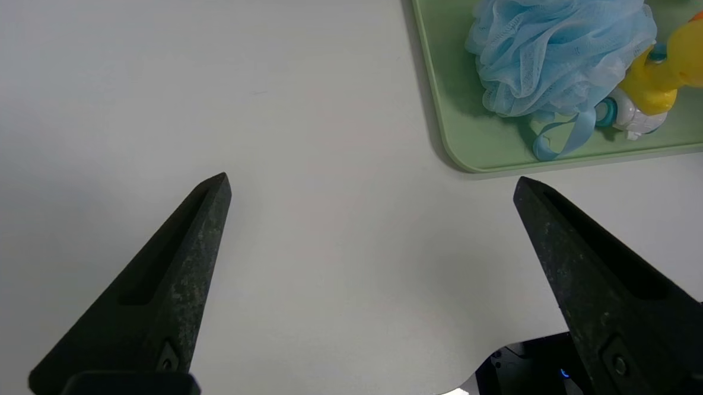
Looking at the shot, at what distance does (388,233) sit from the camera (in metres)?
0.313

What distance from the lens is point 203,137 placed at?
11.85 inches

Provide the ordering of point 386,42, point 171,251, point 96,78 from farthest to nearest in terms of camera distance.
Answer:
point 386,42
point 96,78
point 171,251

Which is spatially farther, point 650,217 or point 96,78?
point 650,217

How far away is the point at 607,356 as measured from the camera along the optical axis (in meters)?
0.083

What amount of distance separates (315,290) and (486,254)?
14.7 centimetres

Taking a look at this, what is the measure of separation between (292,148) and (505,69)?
0.579ft

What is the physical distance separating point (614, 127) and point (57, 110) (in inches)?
18.70

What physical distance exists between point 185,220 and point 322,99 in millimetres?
247

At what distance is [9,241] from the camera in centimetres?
26.1

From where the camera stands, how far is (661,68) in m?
0.320

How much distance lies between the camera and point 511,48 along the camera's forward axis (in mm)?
286

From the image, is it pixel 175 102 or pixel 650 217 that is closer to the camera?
pixel 175 102

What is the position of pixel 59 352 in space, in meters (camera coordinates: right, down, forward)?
(-0.050, 0.026, 0.063)

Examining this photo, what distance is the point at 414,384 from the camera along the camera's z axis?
0.293 meters

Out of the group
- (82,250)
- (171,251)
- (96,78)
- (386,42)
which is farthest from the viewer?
(386,42)

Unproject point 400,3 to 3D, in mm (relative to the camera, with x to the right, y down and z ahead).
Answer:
(46, -183, 361)

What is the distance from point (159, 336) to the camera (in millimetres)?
72

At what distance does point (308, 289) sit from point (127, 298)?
0.224 metres

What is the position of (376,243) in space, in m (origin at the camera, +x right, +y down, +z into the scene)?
(0.020, 0.037, 0.310)

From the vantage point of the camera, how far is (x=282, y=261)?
0.962 ft

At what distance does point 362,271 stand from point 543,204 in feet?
0.674

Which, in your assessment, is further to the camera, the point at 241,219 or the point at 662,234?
the point at 662,234
